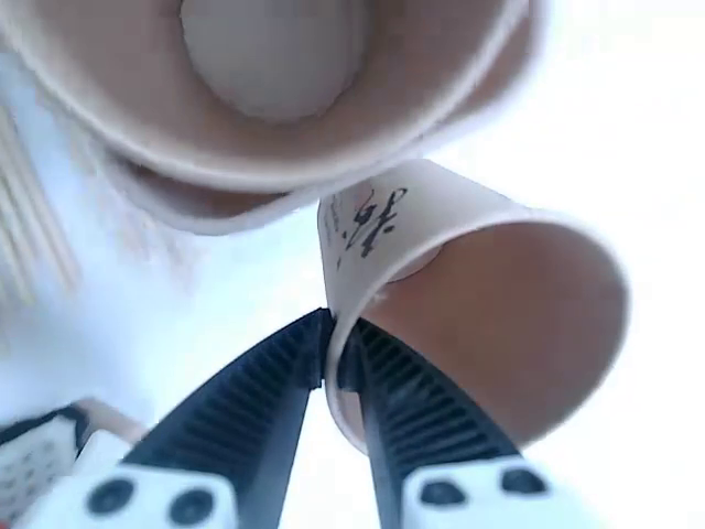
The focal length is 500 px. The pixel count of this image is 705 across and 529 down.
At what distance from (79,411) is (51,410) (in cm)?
1.4

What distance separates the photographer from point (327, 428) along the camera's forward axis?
0.28 m

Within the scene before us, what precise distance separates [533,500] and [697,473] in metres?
0.36

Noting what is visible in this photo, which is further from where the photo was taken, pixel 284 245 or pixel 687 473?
pixel 687 473

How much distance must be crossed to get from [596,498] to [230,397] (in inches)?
12.77

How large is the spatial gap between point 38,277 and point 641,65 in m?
0.32

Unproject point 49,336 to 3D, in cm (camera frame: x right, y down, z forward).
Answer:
(-14.0, 3.8, 23.7)

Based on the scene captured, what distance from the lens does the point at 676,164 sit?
27.8cm

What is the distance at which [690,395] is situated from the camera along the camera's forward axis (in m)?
0.32

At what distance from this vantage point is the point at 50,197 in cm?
22.3

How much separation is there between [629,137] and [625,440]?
7.53 inches

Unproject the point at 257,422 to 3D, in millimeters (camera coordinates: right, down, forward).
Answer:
(-17, 31, 94)

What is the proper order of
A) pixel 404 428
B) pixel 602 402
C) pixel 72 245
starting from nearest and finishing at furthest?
pixel 404 428, pixel 72 245, pixel 602 402

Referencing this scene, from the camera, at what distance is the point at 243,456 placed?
8.6 cm

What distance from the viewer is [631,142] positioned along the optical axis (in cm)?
27.0

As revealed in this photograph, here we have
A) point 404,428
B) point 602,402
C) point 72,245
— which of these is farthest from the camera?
point 602,402

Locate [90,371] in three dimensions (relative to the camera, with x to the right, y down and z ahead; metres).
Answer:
(-0.125, 0.056, 0.246)

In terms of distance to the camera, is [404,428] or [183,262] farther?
[183,262]

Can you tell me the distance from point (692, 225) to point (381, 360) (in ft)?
0.87

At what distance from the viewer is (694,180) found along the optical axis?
0.928 ft

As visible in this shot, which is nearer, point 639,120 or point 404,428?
point 404,428

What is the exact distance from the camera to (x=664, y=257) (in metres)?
0.29

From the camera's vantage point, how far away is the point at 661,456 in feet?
1.09
